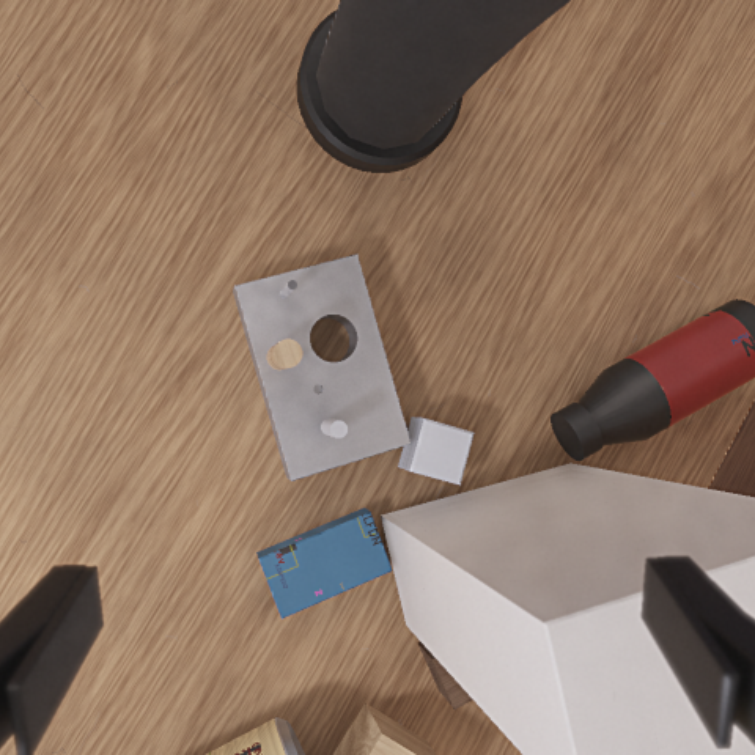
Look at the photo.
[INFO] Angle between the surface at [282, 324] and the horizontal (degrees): 0°
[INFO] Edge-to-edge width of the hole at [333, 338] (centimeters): 2.5 cm
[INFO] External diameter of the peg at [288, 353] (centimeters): 1.3 cm
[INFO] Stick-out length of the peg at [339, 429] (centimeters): 3.1 cm
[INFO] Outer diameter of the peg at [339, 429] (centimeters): 0.9 cm
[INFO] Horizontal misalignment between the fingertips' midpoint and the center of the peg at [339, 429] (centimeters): 4.1 cm
